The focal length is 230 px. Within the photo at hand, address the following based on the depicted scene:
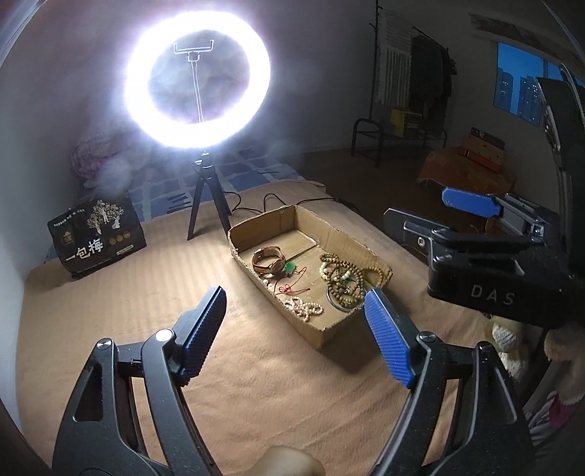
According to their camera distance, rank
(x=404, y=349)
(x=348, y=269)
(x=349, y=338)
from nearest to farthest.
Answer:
(x=404, y=349)
(x=349, y=338)
(x=348, y=269)

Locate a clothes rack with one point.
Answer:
(371,91)

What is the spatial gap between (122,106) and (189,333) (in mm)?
1199

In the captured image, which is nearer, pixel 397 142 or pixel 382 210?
pixel 382 210

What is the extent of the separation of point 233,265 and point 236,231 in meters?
0.067

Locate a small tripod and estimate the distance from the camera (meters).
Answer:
(207, 173), 0.416 meters

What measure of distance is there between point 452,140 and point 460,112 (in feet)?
1.337

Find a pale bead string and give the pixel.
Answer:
(304, 307)

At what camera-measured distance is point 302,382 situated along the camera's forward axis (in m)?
0.249

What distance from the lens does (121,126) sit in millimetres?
755

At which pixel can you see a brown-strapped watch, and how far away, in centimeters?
(269, 261), 42.2 centimeters

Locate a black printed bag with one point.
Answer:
(97, 234)

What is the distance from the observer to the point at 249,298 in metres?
0.361

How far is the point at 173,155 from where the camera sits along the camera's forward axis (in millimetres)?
992

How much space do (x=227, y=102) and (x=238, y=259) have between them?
0.280 metres

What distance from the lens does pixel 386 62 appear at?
1.383 m

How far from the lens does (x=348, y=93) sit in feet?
5.969

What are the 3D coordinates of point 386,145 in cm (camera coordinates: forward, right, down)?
(229.3, 106.3, -98.2)

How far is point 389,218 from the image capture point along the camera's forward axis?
5.43 inches

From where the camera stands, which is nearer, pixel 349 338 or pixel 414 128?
pixel 349 338

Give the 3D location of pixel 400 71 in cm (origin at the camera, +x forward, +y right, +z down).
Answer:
(149.0, 96.6, -143.6)

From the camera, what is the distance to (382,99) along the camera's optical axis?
1.587 m

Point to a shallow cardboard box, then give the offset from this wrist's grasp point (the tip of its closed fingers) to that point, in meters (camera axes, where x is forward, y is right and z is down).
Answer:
(377, 262), offset (0.226, 0.140, 0.017)
